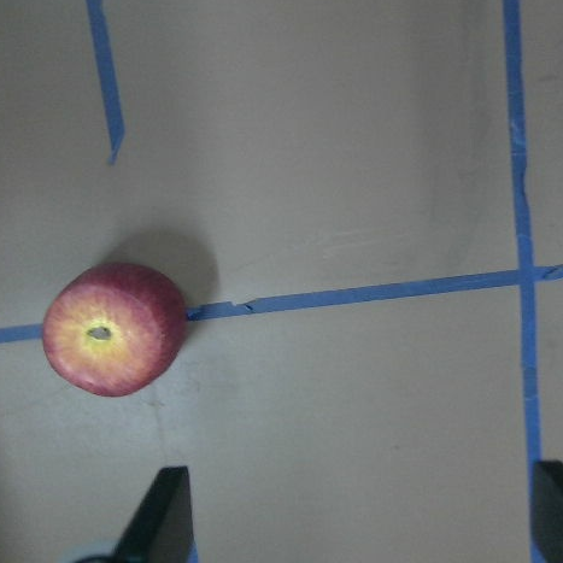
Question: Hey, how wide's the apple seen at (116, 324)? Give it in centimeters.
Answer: I'd say 8 cm.

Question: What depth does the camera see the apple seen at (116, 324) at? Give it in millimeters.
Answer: Looks like 300 mm.

